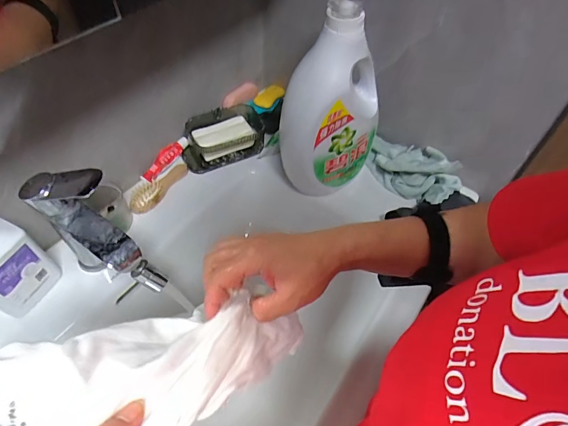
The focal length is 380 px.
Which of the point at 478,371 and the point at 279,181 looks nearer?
the point at 478,371

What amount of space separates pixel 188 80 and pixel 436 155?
484mm

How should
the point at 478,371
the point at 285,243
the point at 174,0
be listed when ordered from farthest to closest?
the point at 174,0 > the point at 285,243 > the point at 478,371

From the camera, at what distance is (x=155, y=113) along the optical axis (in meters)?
0.710

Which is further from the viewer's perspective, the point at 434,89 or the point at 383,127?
the point at 383,127

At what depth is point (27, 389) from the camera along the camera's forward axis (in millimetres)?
237

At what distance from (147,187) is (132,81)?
6.91 inches

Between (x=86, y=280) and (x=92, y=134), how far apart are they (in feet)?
0.735

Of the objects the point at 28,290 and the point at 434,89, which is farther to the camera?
the point at 434,89

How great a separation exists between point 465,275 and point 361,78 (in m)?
0.358

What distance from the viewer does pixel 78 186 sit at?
1.473ft

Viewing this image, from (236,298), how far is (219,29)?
20.41 inches

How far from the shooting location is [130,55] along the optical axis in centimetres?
62.3

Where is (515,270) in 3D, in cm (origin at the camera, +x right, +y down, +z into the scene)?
(14.6, 3.6, 23.0)

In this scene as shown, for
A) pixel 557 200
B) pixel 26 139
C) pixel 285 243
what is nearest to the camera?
pixel 557 200

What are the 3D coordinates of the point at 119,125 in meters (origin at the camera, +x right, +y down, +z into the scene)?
(-0.272, -0.147, 0.659)

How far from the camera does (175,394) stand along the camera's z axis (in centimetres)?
27.8

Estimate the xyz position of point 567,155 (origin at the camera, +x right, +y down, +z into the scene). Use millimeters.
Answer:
(421, -85, 533)

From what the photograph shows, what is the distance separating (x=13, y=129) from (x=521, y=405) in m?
0.577

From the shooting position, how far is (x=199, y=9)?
628 mm

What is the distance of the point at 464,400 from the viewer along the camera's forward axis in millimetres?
201

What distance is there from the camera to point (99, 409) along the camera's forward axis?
0.255 meters

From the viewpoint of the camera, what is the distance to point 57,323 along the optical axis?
57.1cm
